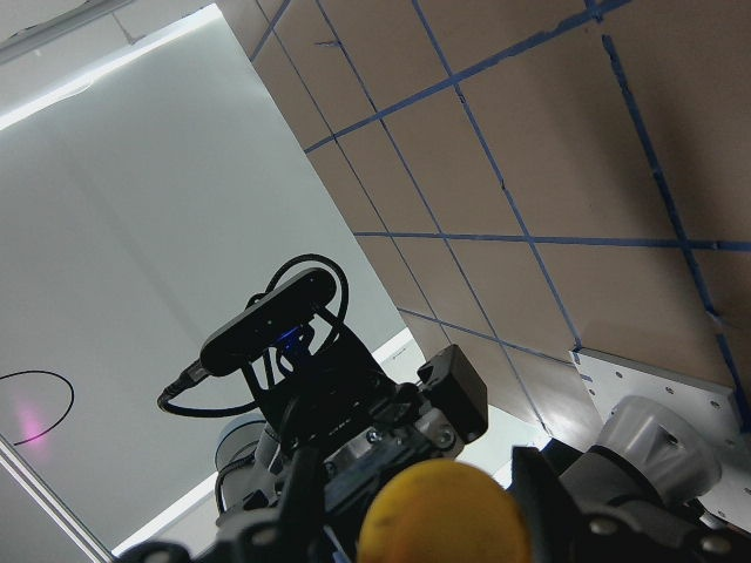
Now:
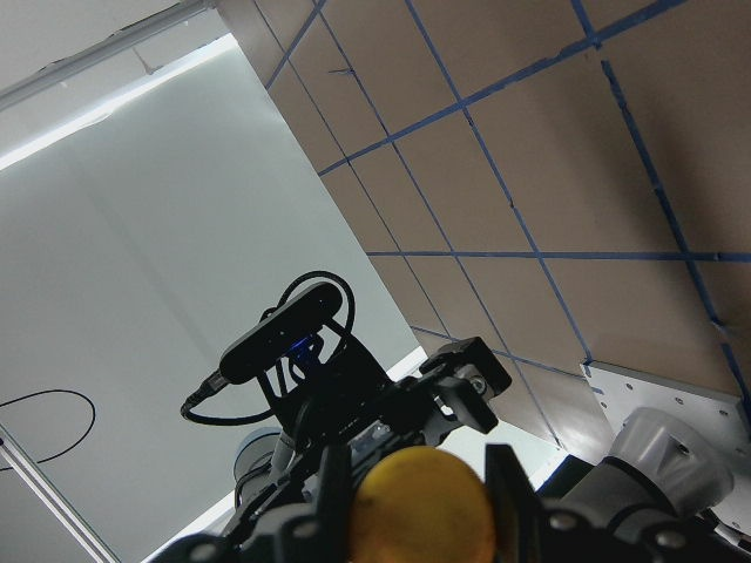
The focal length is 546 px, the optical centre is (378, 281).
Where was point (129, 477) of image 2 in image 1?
[112, 458]
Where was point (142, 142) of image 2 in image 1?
[123, 115]
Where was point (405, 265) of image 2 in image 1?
[393, 247]
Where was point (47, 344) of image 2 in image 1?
[26, 322]
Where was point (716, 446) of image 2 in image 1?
[706, 437]
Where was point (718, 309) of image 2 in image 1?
[714, 298]
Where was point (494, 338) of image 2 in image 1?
[483, 323]
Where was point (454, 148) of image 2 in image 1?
[445, 126]
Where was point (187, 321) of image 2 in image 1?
[170, 301]
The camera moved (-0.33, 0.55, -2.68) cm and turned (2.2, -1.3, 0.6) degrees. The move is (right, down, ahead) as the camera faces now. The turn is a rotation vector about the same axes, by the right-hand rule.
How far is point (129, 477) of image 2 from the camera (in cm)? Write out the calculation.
Match in image 1: (112, 458)
Lens distortion: small
Corrected for the turn = (112, 458) rotated by (-2.2, 1.3, -0.6) degrees = (126, 482)
Disparity in y = 482 - 477 = 5 px, too small to triangulate
Depth ~ 211.1 cm
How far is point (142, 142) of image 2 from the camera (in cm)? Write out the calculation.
Match in image 1: (123, 115)
Lens distortion: small
Corrected for the turn = (123, 115) rotated by (-2.2, 1.3, -0.6) degrees = (139, 142)
Disparity in x = 139 - 142 = -3 px, too small to triangulate
Depth ~ 200.9 cm
